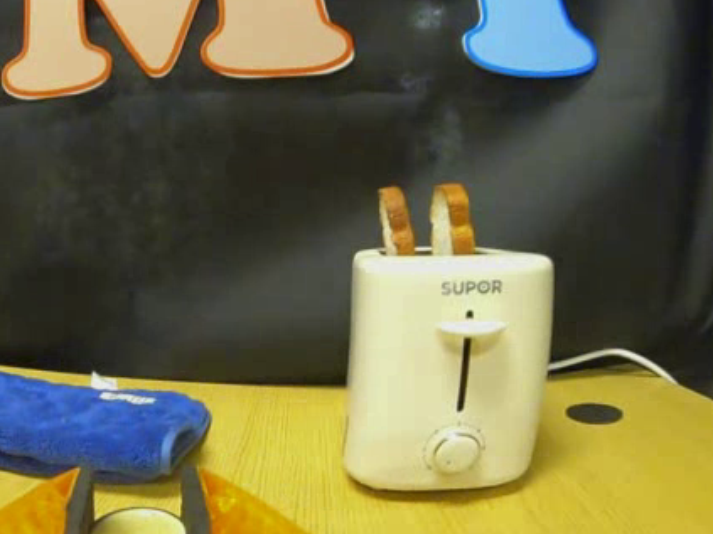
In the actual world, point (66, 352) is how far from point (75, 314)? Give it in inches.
2.4
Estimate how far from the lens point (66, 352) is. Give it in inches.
22.8
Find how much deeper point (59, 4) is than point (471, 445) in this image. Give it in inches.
7.1
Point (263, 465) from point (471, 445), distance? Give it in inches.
6.4
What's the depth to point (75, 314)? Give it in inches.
22.5
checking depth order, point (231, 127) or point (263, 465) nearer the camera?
point (263, 465)
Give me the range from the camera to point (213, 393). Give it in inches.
22.0
